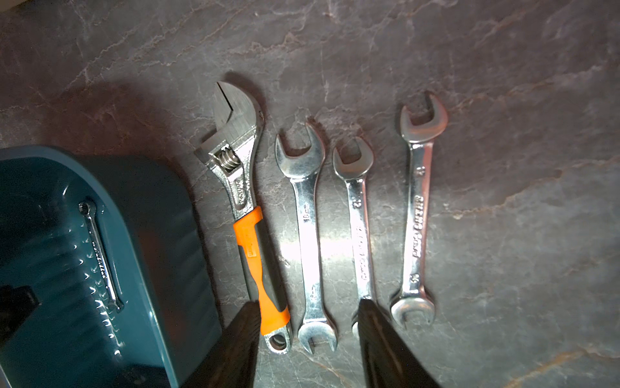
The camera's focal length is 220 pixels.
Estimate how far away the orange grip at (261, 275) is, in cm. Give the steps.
True size ≈ 9.1 cm
Edge pixels: (244, 216), (278, 328)
Size in the image = sqrt((278 - 244)^2 + (328 - 216)^2) = 117 px
Depth = focal length * true size / size in the image = 220 * 9.1 / 117 = 17.1 cm
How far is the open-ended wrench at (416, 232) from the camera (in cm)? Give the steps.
True size ≈ 12.4 cm
Edge pixels: (411, 312), (423, 124)
Size in the image = sqrt((423 - 411)^2 + (312 - 124)^2) = 188 px
Depth = focal length * true size / size in the image = 220 * 12.4 / 188 = 14.5 cm
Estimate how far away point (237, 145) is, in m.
0.15
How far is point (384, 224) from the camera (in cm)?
15.4
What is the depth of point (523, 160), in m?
0.13
